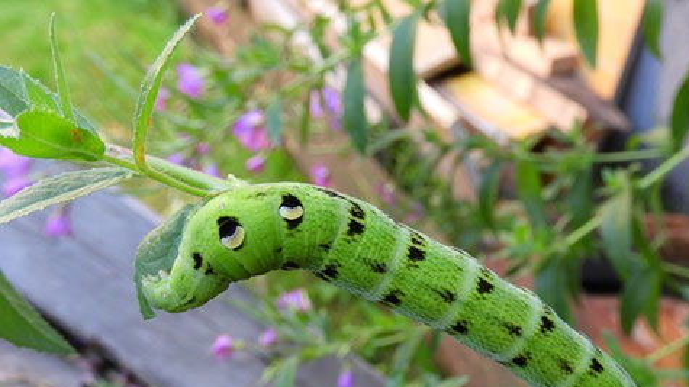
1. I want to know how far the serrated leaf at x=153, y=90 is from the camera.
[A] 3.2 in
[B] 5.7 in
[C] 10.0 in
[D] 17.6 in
B
